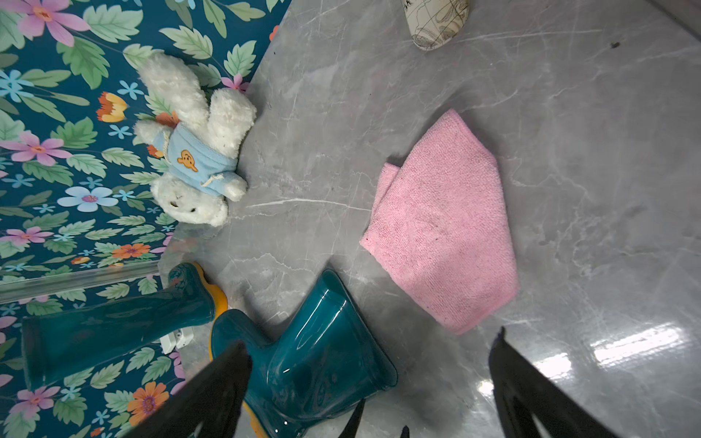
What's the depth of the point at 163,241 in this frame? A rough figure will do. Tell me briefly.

The camera is separated from the point at 163,241 by 0.77 metres.

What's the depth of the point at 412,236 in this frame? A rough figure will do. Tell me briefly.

The camera is separated from the point at 412,236 by 0.27 metres.

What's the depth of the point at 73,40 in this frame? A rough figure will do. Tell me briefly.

The camera is separated from the point at 73,40 by 0.33 metres.

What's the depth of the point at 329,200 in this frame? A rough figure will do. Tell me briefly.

The camera is separated from the point at 329,200 by 0.37 metres.

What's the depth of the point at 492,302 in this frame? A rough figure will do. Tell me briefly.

The camera is separated from the point at 492,302 by 0.23 metres.

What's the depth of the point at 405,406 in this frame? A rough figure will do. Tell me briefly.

The camera is separated from the point at 405,406 by 0.31 metres.

